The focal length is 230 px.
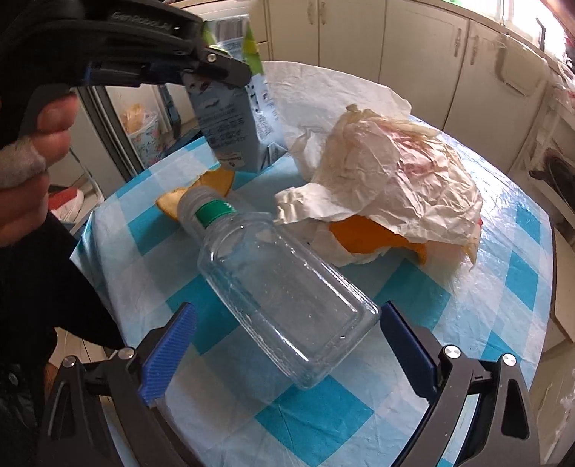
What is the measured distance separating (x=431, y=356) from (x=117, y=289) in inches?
9.35

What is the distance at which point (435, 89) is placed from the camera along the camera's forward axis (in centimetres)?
68.4

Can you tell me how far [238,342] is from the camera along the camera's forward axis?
148 mm

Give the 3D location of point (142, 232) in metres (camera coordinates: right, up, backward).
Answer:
(-0.151, 0.002, -0.207)

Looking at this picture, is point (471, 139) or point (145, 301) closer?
point (145, 301)

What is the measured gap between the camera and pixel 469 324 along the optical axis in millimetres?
139

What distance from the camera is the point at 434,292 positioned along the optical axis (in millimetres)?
161

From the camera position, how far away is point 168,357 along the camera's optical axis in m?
0.076

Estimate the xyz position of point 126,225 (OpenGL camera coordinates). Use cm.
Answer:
(-18.0, 1.1, -21.4)

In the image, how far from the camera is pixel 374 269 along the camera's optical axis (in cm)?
17.8

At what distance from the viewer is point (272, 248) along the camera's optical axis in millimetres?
132

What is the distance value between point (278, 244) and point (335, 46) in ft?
3.964

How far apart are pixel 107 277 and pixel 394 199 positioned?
0.845 ft

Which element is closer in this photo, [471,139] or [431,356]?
[431,356]

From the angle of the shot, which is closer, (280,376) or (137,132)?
(280,376)

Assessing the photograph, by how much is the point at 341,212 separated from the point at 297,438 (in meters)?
0.150

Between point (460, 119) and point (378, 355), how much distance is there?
1.031 metres

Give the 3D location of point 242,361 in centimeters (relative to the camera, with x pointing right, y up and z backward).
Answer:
(-3.1, -8.8, -14.0)

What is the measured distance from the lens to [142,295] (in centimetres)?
16.8

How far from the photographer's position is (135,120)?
72.7 centimetres

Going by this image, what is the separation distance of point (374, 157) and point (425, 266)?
0.355 feet

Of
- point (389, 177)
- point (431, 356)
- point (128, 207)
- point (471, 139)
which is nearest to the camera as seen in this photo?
point (431, 356)

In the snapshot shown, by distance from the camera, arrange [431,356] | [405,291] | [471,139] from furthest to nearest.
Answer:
[471,139] > [405,291] > [431,356]
